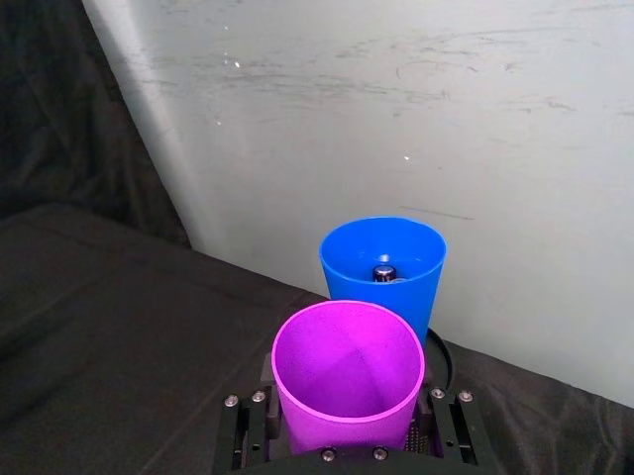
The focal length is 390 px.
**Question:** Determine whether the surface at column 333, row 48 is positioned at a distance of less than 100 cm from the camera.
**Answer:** Yes.

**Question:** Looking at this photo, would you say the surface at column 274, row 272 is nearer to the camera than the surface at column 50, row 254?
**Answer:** No.

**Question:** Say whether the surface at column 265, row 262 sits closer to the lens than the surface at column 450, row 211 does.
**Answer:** No.

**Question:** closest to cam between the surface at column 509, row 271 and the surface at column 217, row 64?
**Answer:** surface at column 509, row 271

